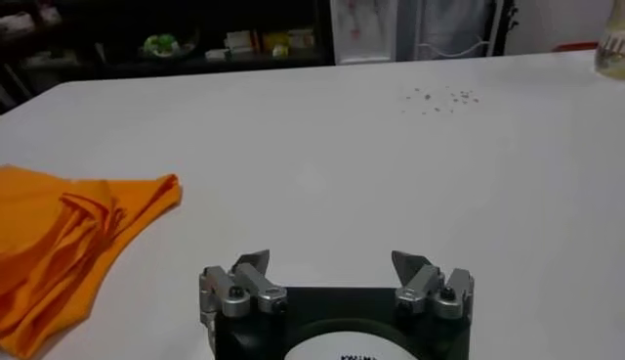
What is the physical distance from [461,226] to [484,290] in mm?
67

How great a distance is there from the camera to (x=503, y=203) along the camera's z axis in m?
0.32

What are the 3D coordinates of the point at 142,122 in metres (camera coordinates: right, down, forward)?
(-0.308, -0.107, 0.568)

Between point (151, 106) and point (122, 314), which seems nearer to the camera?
point (122, 314)

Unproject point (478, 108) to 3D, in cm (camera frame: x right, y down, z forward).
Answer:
(23.3, -10.8, 46.4)

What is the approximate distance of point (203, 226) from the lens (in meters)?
0.35

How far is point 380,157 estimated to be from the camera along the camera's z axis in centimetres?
40.3

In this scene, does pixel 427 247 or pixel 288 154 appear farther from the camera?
pixel 288 154

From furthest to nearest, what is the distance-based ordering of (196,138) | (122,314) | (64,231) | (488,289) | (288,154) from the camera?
(196,138) > (288,154) > (64,231) > (122,314) > (488,289)

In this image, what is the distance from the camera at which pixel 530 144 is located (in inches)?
15.18

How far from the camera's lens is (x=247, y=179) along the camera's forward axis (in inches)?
15.86

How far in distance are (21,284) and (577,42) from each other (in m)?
2.25

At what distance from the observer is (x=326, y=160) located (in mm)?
411

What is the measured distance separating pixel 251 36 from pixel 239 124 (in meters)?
1.54

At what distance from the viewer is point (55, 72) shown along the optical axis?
2.18 m

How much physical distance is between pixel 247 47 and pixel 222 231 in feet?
5.79

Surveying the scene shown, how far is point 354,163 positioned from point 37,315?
0.34 m

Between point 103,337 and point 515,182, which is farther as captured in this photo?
point 515,182

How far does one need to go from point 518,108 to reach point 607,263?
26.1 centimetres

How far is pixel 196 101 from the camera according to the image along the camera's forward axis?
60.9cm

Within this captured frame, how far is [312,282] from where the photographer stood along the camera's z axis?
27.9cm

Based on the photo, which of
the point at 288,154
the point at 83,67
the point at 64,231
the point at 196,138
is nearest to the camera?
the point at 64,231

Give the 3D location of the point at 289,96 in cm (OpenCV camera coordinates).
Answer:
(-4.7, -15.4, 57.3)
